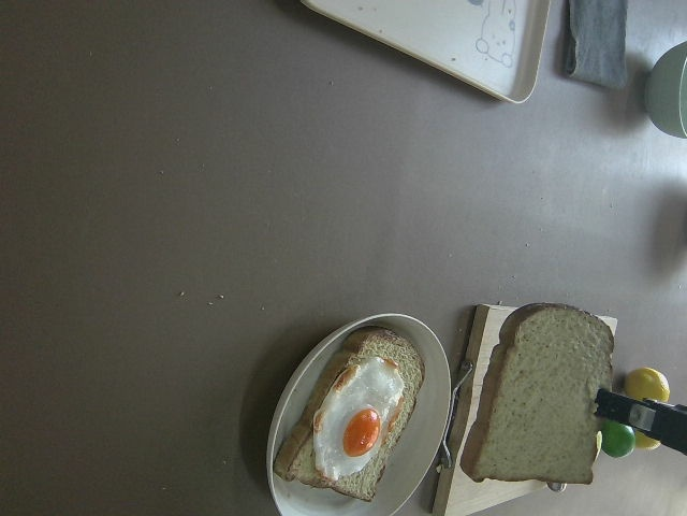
viewer distance to the point at column 340, row 180 (centimetres) ... 39.4
d(the point at column 485, row 332, the point at column 340, row 180) (centimetres) ... 24.1
the point at column 320, row 412 depth from viewpoint (centimetres) ... 38.4
distance from camera to the point at column 260, row 369 (centimetres) ... 37.4
sensor-to-point at column 598, row 313 distance (centimetres) ... 72.0
